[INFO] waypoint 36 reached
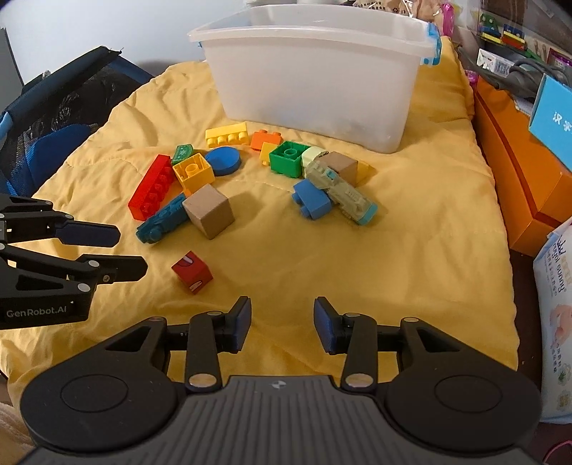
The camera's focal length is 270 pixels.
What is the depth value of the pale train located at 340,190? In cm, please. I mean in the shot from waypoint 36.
It's roughly 19.9 centimeters from the lens.
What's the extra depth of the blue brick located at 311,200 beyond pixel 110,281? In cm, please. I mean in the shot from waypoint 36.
It's 7.1 centimeters deeper.
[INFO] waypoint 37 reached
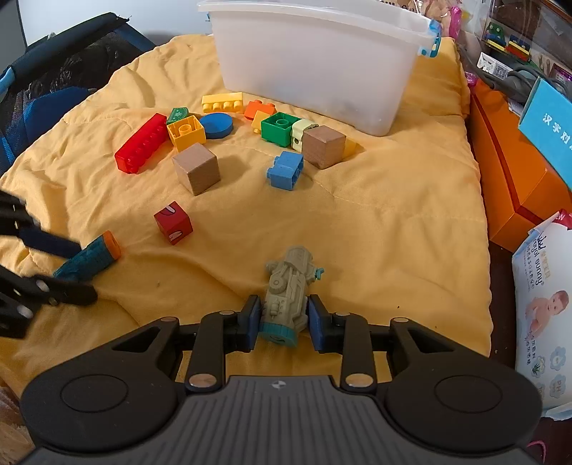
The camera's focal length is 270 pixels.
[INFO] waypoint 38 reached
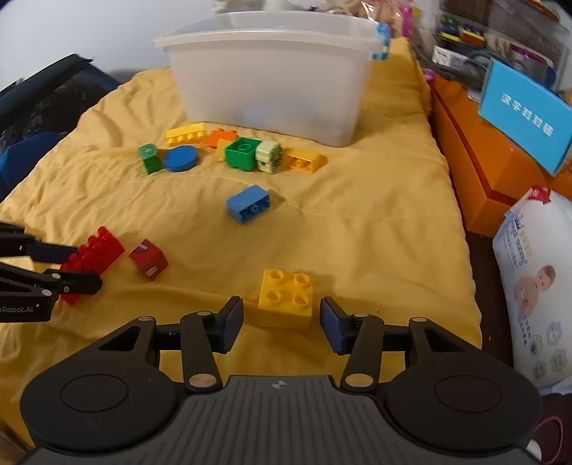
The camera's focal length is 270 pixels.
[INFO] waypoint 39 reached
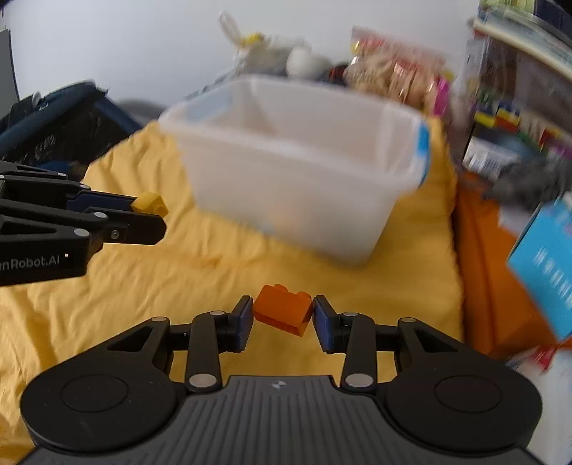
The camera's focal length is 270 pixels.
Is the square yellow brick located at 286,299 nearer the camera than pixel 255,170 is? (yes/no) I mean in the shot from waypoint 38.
yes
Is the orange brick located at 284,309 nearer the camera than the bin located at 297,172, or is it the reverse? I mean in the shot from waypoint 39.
The orange brick is nearer the lens.
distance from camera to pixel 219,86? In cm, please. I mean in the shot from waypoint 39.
About 30.7 centimeters.
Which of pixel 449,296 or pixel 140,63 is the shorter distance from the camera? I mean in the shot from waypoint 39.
Pixel 449,296 sits closer.
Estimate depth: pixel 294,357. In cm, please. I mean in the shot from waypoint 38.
Its depth is about 14.7 centimeters.
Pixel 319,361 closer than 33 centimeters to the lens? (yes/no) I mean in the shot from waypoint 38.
yes
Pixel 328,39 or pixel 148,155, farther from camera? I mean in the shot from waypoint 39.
Pixel 328,39, I'd say.
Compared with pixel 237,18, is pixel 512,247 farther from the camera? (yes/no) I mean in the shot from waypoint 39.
no
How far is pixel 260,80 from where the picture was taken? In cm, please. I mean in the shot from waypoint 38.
It's 25.1 centimeters away.
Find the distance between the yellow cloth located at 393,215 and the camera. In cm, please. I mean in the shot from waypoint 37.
It's roughly 20.3 centimeters from the lens.
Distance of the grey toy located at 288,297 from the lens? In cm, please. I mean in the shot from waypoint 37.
13.4 centimeters, roughly.
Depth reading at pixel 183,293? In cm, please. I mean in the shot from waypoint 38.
Looks like 17.3 centimeters.
